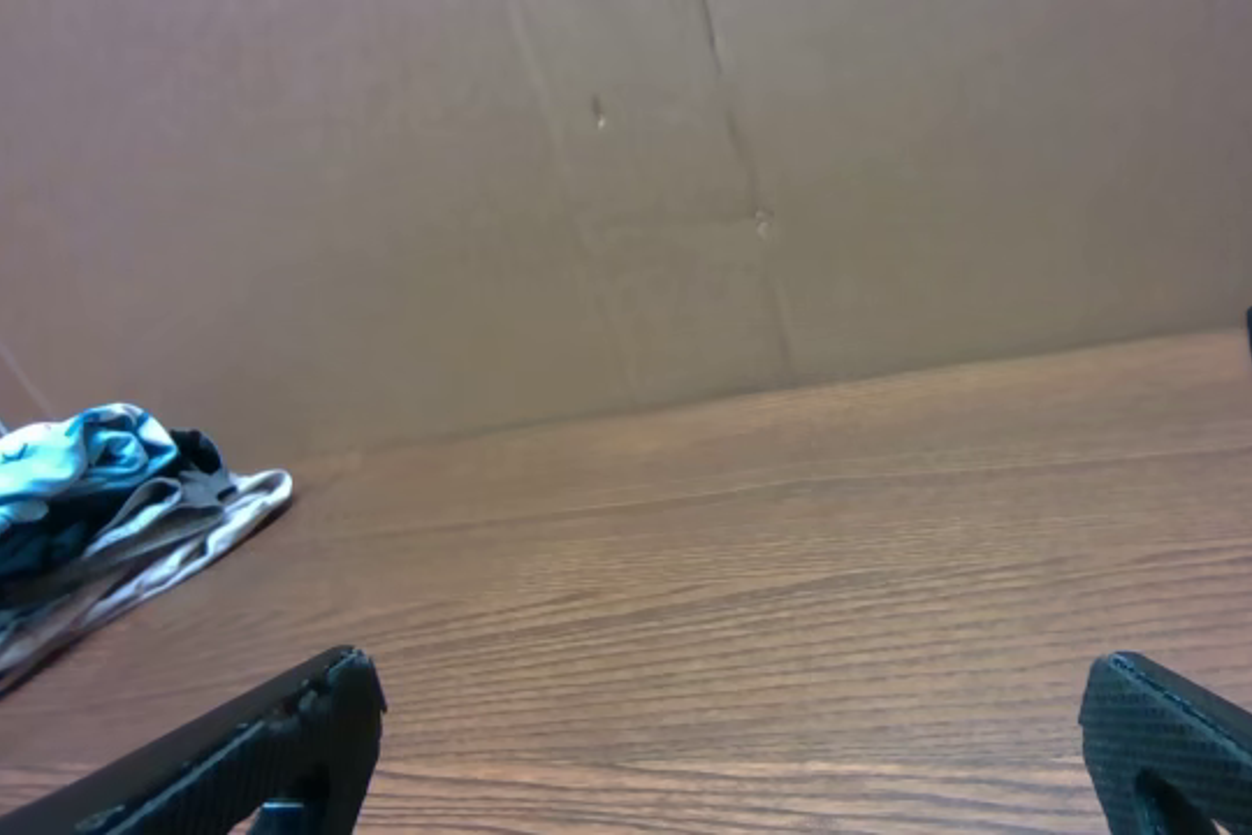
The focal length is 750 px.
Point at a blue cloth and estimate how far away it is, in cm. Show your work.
Location: (91, 455)
Endpoints: (62, 423), (87, 496)
Apparent size = √((87 − 62)² + (496 − 423)²) = 77 px
True size ≈ 5.5 cm
Distance from the camera = focal length × true size / apparent size = 750 × 5.5 / 77 = 53.6 cm
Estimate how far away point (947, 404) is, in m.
0.557
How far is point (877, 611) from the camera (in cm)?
37.6
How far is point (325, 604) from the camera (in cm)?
50.8
